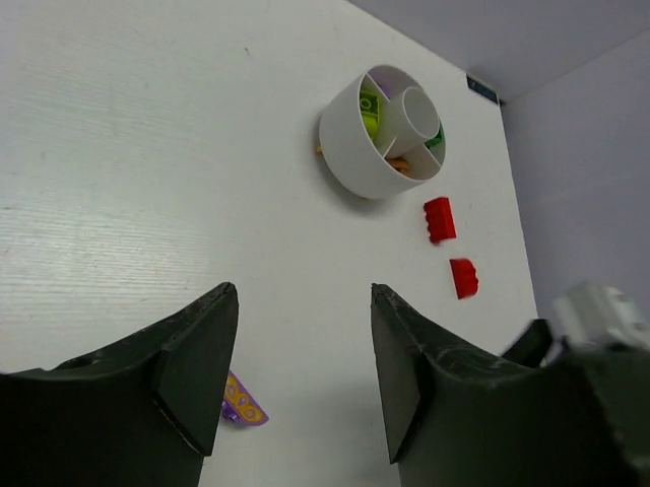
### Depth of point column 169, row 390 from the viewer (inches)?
3.2 in

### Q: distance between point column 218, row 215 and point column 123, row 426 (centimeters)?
35.5 cm

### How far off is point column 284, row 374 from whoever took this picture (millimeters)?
409 mm

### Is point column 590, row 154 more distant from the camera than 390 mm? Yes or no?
yes

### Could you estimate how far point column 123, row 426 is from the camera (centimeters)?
6.4 cm

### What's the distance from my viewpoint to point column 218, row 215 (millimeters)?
406 mm

